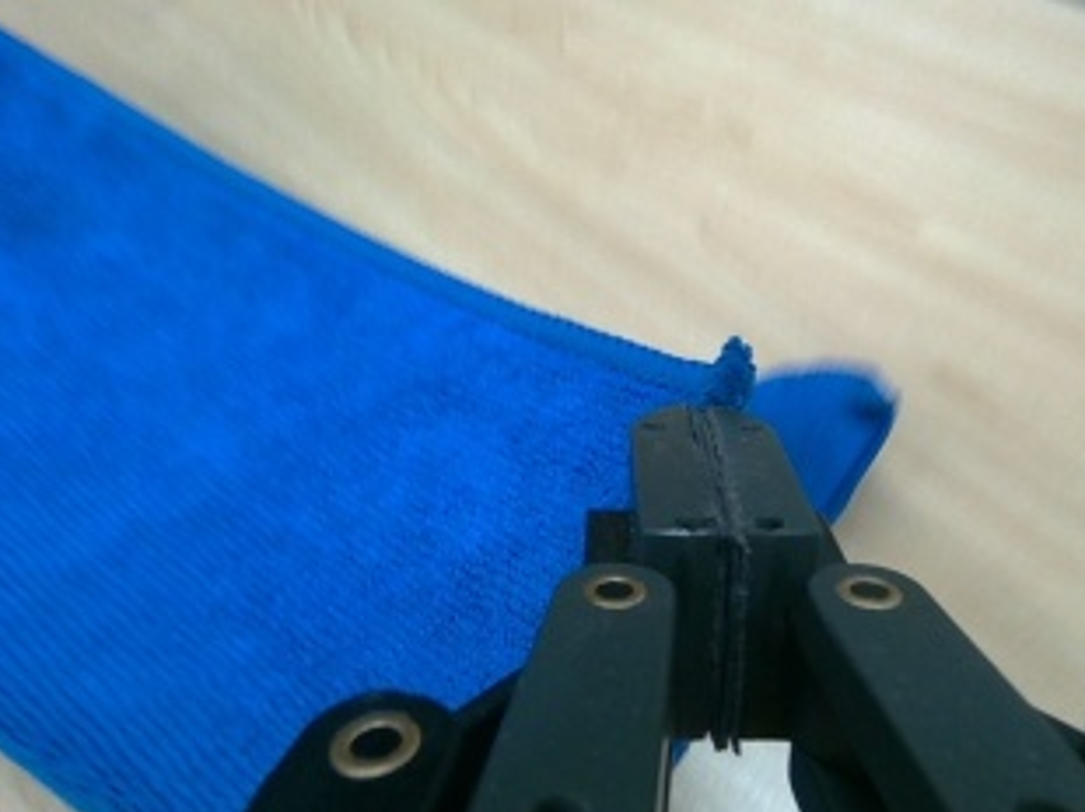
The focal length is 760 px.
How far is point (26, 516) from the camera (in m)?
0.190
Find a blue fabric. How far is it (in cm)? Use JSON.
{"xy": [257, 453], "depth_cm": 20.2}
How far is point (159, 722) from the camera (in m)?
0.159
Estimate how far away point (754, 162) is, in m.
0.281
